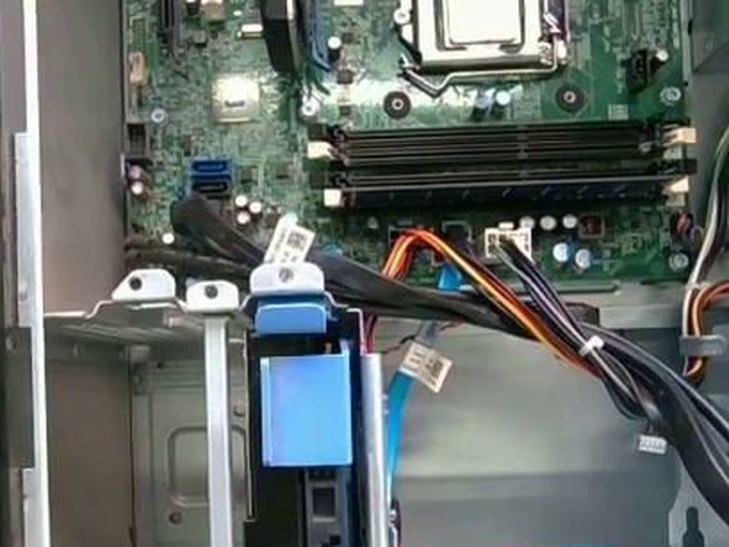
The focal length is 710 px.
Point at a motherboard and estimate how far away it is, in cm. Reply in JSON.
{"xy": [471, 84], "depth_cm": 30.5}
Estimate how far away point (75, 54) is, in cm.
24.9
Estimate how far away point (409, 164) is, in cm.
29.9
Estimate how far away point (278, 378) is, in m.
0.167
